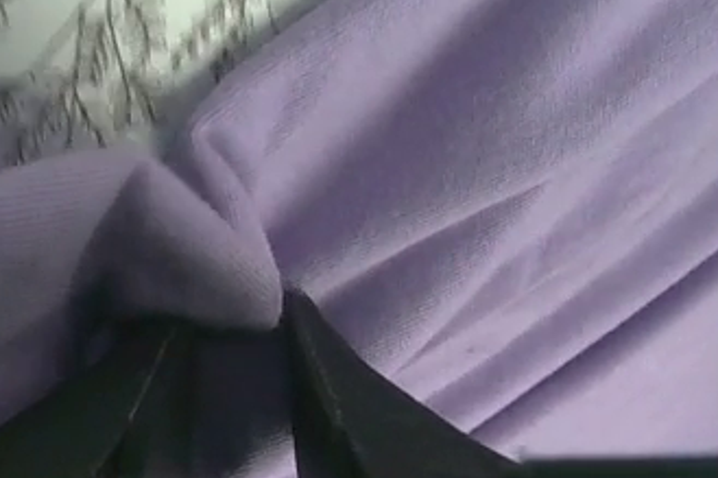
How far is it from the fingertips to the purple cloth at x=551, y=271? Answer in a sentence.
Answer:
Right now, the purple cloth is 8.2 cm from the gripper tips.
